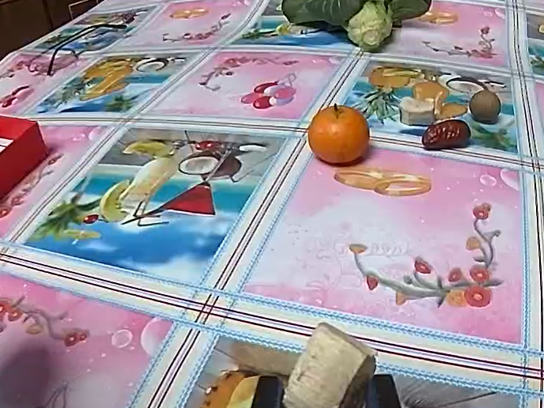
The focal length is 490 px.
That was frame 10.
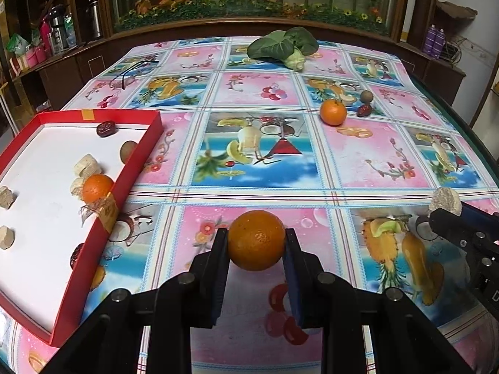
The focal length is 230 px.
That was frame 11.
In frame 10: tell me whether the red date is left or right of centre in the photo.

right

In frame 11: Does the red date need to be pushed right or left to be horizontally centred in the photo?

right

